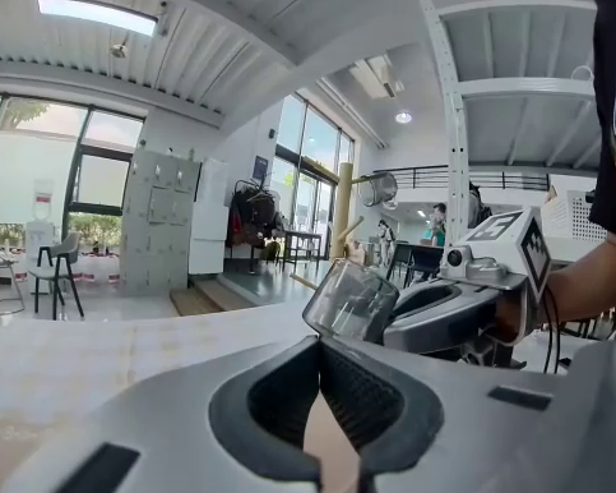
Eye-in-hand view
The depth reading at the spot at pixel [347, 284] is 0.13 m.
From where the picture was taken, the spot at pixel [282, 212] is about 4.46 m away.
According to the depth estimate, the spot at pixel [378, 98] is 4.83 m from the camera.
